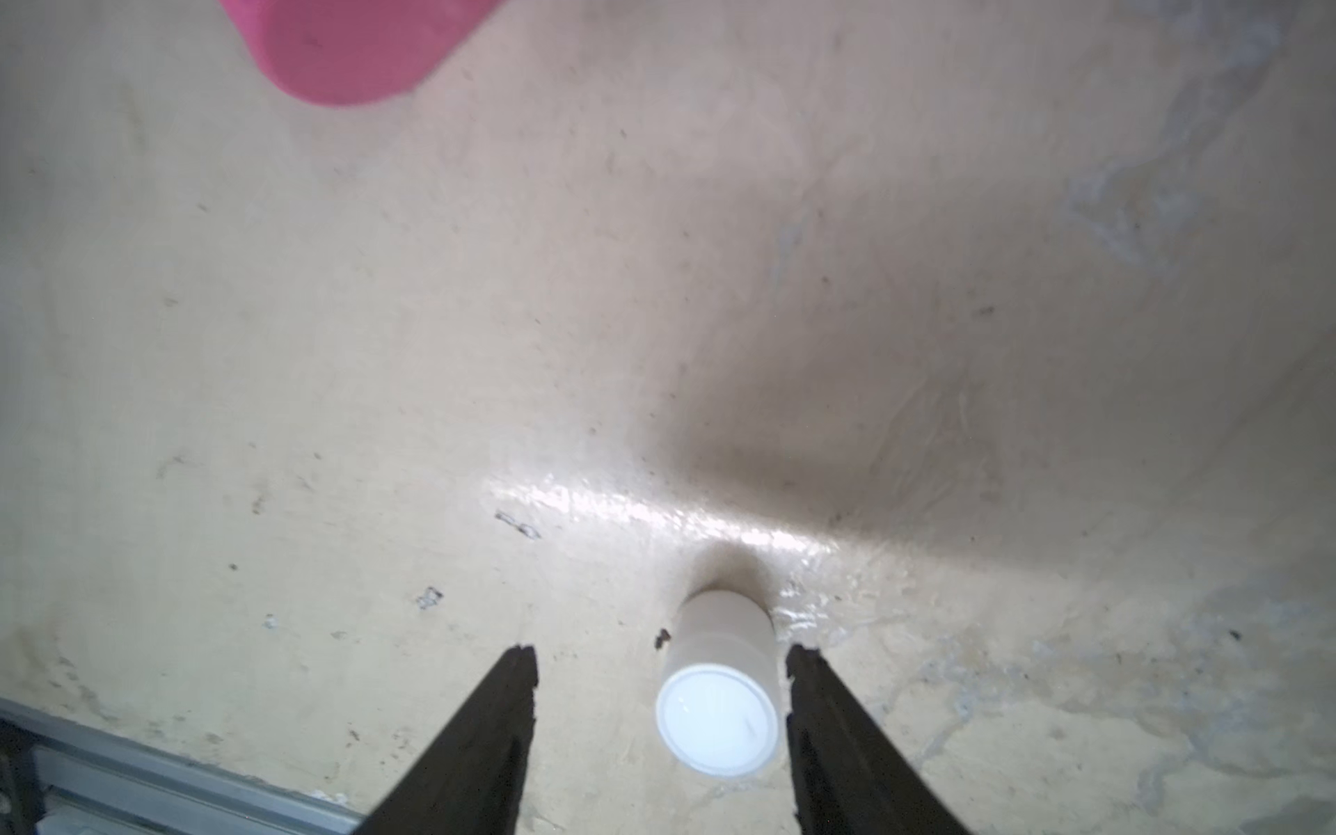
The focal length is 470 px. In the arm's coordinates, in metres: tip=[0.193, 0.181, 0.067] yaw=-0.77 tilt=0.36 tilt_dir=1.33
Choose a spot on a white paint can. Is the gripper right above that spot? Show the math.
White paint can: at (717, 708)
Going straight down, the gripper lands at: (697, 551)
Offset right in the picture ≈ 0.009 m
Offset up in the picture ≈ -0.026 m
Picture right, in the arm's axes = (cos(yaw), sin(yaw)) = (cos(-0.77), sin(-0.77)) = (0.718, -0.696)
Picture up, in the arm's axes = (-sin(yaw), cos(yaw)) = (0.696, 0.718)
Move = offset right · picture right + offset up · picture up = 0.009 · (0.718, -0.696) + (-0.026) · (0.696, 0.718) = (-0.012, -0.025) m
Target = tip + move = (0.193, 0.181) + (-0.012, -0.025) = (0.181, 0.156) m
Distance to move = √((-0.012)² + (-0.025)²) = 0.028 m
Lined up (within 0.02 m)? 0.028 ≥ 0.02, so no
